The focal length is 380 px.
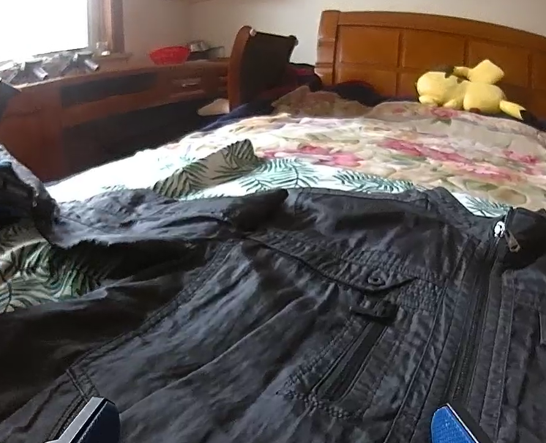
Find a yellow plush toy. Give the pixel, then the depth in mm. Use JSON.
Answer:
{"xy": [464, 87], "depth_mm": 1368}

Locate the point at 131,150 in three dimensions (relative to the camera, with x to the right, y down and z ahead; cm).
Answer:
(-54.7, -29.4, 139.4)

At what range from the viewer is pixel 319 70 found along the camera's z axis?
5.856 feet

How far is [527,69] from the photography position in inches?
52.54

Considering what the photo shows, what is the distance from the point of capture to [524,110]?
1.21 metres

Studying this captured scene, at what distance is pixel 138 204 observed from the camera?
43.5 cm

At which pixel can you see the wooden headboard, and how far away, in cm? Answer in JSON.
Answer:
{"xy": [464, 50], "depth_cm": 145.7}

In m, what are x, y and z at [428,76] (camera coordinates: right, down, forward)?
(0.655, -0.652, 1.447)

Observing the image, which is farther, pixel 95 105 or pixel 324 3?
pixel 324 3

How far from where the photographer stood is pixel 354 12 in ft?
5.46

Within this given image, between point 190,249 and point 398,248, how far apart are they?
0.579ft

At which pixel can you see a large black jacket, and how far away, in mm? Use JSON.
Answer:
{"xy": [347, 365], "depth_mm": 196}

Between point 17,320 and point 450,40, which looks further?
point 450,40

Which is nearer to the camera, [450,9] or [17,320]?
[17,320]

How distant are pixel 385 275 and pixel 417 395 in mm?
126

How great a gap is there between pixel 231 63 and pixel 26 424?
1280 millimetres

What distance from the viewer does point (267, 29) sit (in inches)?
76.26

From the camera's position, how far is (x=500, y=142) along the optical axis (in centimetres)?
109.9

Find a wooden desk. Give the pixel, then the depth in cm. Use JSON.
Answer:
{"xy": [90, 102], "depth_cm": 120.0}

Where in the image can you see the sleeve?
(164, 224)

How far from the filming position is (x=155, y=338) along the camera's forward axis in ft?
0.66

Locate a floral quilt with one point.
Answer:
[439,151]

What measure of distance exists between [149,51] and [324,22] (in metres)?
0.93
